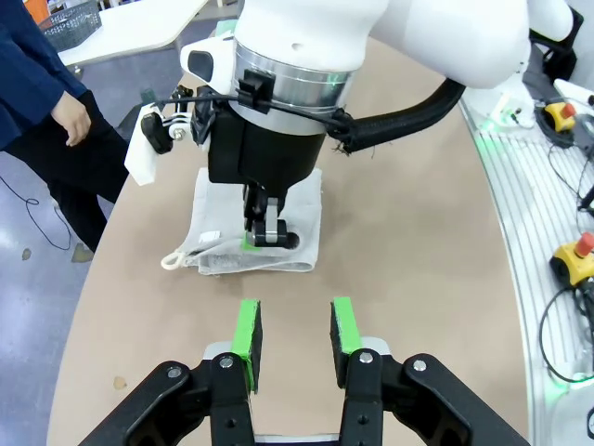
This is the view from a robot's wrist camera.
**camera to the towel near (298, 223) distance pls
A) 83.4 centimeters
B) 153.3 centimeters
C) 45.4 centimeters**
C

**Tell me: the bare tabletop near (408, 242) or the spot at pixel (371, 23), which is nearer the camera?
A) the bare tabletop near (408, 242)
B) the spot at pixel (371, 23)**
B

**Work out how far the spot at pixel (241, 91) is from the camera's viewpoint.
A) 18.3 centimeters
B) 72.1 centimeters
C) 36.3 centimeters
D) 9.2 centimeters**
A

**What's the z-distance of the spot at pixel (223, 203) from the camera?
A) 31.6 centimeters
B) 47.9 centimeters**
B

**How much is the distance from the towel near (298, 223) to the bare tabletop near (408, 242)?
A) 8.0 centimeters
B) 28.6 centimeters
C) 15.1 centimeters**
C

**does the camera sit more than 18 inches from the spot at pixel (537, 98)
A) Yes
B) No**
A

